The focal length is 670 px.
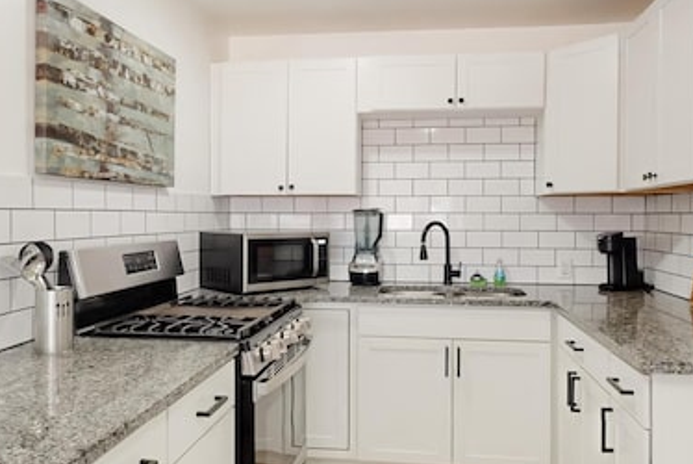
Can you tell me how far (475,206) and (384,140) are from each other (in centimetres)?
64

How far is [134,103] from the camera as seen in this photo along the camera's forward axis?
2.59 meters

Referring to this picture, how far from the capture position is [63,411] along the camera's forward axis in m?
1.31

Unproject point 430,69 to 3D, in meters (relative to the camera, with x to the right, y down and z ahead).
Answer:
(0.44, -0.86, 3.54)

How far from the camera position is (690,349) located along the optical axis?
205 centimetres

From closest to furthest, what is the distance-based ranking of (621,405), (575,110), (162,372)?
(162,372)
(621,405)
(575,110)

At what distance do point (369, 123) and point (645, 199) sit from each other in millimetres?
1565

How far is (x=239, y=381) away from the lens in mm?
2088

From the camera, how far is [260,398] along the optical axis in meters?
2.18

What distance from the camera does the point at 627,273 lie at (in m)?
3.48

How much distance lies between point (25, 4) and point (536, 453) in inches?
111

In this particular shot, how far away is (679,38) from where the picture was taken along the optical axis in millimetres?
2415

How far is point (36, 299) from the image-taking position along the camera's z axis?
6.00 feet

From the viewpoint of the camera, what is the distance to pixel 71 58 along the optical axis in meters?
2.10

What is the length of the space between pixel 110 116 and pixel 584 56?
7.43ft

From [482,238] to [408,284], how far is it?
1.62 feet

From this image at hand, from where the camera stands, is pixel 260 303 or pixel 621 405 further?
pixel 260 303

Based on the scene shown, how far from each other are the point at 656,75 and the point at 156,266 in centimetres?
213

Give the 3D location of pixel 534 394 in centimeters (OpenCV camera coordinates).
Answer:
(87, 75, 320)

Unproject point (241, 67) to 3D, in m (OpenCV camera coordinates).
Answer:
(-0.58, -0.91, 3.65)

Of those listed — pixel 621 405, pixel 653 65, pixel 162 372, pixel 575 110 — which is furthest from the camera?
pixel 575 110

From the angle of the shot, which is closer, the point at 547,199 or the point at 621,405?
the point at 621,405
